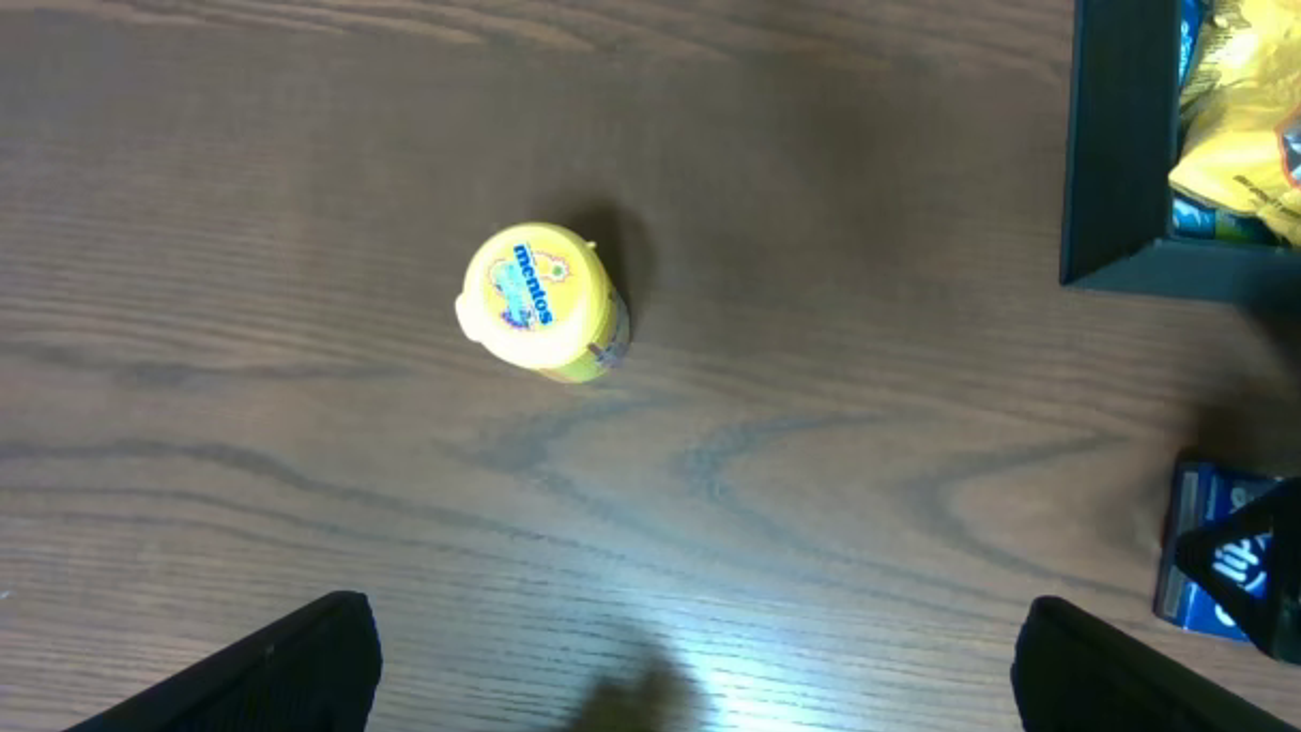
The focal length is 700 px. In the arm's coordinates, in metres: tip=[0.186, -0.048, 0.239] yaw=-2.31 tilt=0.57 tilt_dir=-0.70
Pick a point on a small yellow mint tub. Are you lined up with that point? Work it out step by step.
Small yellow mint tub: pixel (540, 302)
Going straight down, the gripper lands at: (698, 511)
Gap right in the image ≈ -0.059 m
Gap up in the image ≈ 0.083 m
Image right, in the arm's axes = (cos(yaw), sin(yaw)) = (cos(-2.31), sin(-2.31)) = (-0.674, -0.739)
Image up, in the arm's axes = (-sin(yaw), cos(yaw)) = (0.739, -0.674)
Move = gap right × image right + gap up × image up = -0.059 × (-0.674, -0.739) + 0.083 × (0.739, -0.674) = (0.101, -0.012) m
Goal = tip + move = (0.186, -0.048) + (0.101, -0.012) = (0.287, -0.060) m
Length of the move = √(0.101² + (-0.012)²) = 0.102 m
Lined up (within 0.02 m)? 0.102 ≥ 0.02, so no
